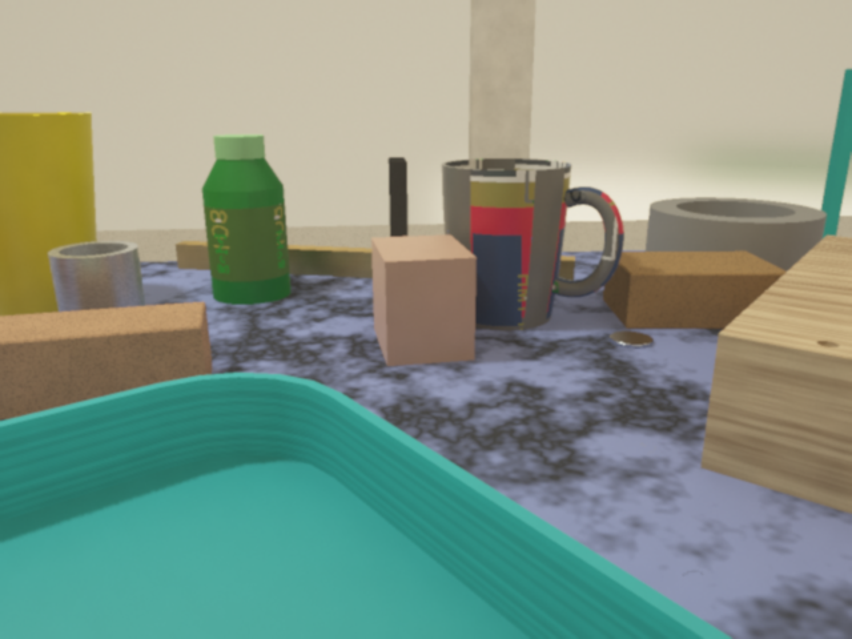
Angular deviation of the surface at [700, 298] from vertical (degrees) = 0°
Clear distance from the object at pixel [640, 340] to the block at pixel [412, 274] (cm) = 7.6 cm
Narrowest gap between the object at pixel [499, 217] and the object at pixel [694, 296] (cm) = 0.9 cm
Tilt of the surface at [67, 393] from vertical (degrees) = 0°
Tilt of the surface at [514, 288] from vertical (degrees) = 6°
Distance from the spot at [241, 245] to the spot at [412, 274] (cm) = 14.6 cm
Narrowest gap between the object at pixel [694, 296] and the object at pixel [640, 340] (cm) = 0.8 cm
